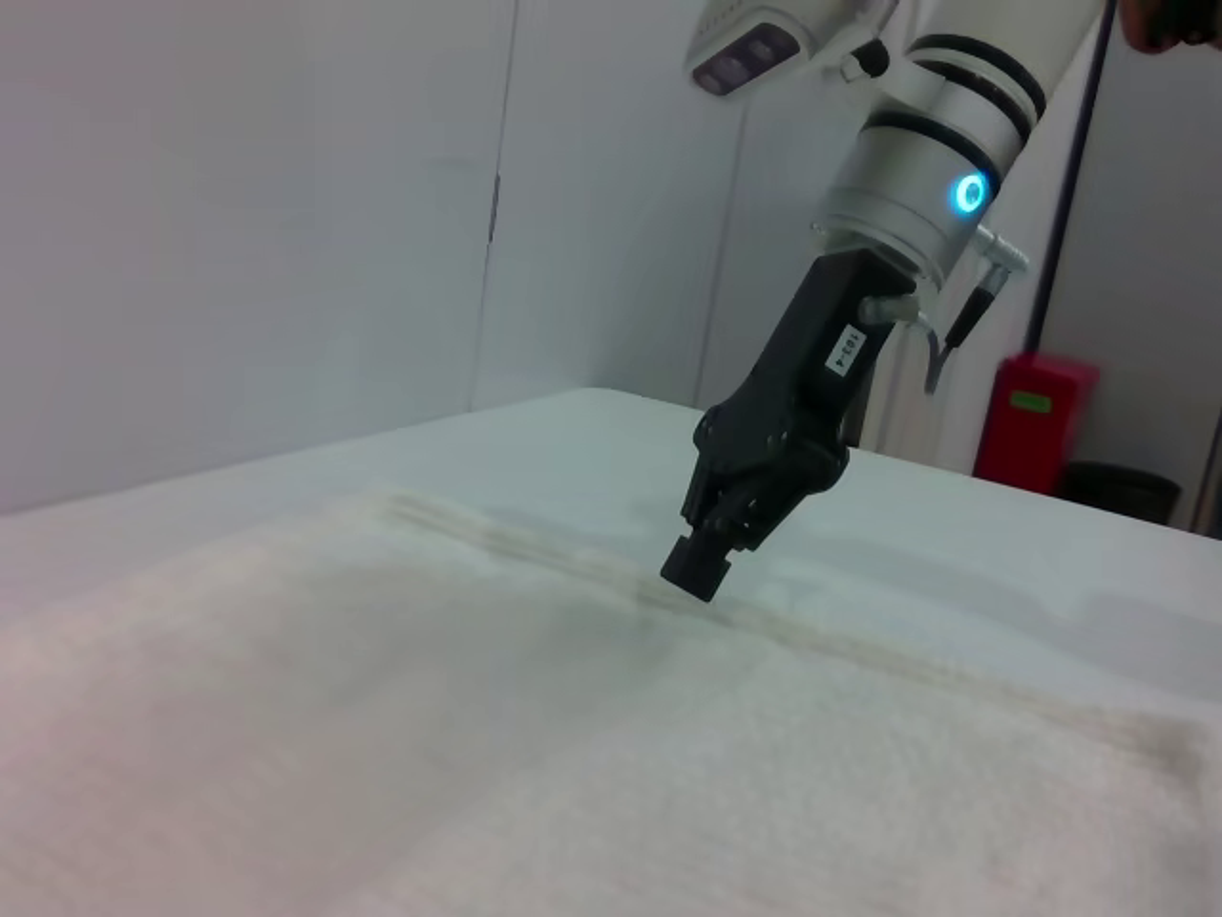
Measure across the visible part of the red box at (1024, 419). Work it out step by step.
Physical span ≈ 18.8 cm
Edge pixels: (990, 411), (1075, 432)
Span in pixels = √((1075 - 990)² + (432 - 411)²) = 88 px
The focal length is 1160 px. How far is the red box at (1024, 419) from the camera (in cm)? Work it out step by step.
Depth = focal length × physical span / span in pixels = 1160 × 18.8 / 88 = 247.8 cm
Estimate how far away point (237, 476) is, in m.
0.60
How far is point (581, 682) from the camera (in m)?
0.42
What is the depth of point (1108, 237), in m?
2.64
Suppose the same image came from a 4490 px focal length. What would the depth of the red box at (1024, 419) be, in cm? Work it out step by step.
Depth = focal length × physical span / span in pixels = 4490 × 18.8 / 88 = 959.2 cm
